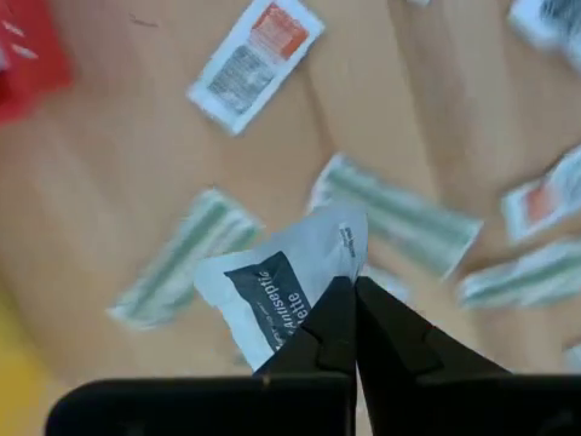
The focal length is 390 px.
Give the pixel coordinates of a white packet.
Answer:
(285,281)

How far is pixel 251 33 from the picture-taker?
17.0cm

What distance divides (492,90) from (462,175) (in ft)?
0.134

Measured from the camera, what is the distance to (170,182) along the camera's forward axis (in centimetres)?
19.3

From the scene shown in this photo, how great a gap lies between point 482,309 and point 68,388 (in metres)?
0.245

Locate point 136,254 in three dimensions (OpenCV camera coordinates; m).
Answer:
(-0.079, 0.019, 0.206)

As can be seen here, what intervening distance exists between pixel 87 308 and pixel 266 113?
0.144 metres

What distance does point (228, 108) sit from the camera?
0.180 metres

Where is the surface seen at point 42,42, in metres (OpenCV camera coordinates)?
(-0.098, -0.069, 0.160)

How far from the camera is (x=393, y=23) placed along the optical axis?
167 mm

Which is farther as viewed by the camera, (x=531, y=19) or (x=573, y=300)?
(x=573, y=300)

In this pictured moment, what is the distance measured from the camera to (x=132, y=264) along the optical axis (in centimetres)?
20.8

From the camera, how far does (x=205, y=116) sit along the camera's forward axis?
7.18 inches

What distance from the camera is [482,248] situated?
7.88 inches

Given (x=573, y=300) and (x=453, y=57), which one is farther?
(x=573, y=300)

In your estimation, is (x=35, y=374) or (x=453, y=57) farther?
(x=35, y=374)

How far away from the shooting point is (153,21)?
170 millimetres

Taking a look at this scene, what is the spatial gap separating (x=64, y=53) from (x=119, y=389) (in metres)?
0.184
